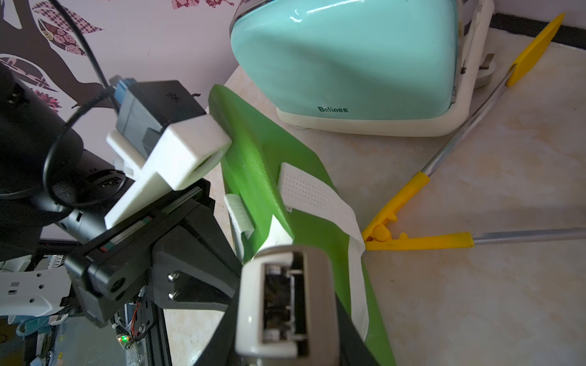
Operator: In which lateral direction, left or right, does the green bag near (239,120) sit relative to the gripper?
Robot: To line up with the green bag, the gripper must shift left.
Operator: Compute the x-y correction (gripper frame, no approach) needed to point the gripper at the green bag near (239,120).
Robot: The in-plane displacement from the gripper axis to the green bag near (239,120) amounts to 2.9 cm left and 6.2 cm up.
